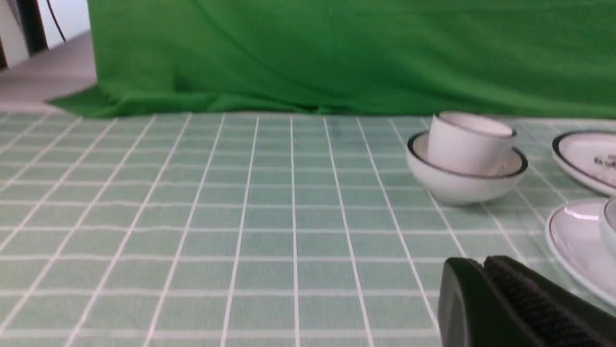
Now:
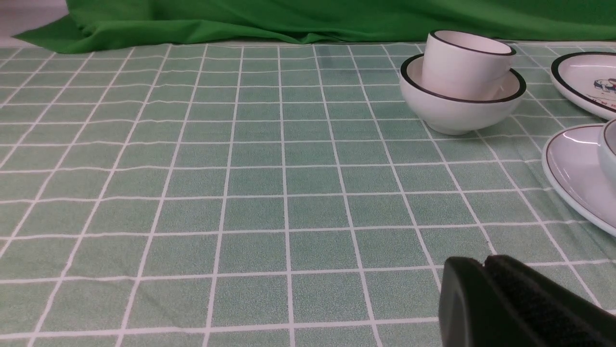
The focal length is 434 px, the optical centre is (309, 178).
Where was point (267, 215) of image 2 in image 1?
[277, 275]
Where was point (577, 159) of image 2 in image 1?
[580, 232]
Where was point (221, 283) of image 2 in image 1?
[231, 344]
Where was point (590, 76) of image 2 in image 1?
[590, 152]
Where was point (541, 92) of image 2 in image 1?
[543, 166]
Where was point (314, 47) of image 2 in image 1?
[324, 118]
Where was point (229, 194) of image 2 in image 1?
[241, 255]
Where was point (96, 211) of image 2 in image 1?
[112, 269]
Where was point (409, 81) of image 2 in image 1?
[415, 156]
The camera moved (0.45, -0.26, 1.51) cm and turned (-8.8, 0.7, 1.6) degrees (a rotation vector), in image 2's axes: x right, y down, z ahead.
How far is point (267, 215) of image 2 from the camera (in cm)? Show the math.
Same point in image 1: (277, 275)
Lens distortion: small
Without the rotation = (277, 275) rotated by (8.8, -0.7, -1.6) degrees = (274, 208)
Parallax in x = 274 - 267 = 7 px, too small to triangulate
Estimated depth ≈ 32.8 cm
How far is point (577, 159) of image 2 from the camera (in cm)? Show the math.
Same point in image 1: (580, 232)
Lens distortion: small
Without the rotation = (580, 232) rotated by (8.8, -0.7, -1.6) degrees = (572, 158)
Parallax in x = 572 - 577 = -5 px, too small to triangulate
Estimated depth ≈ 37.7 cm
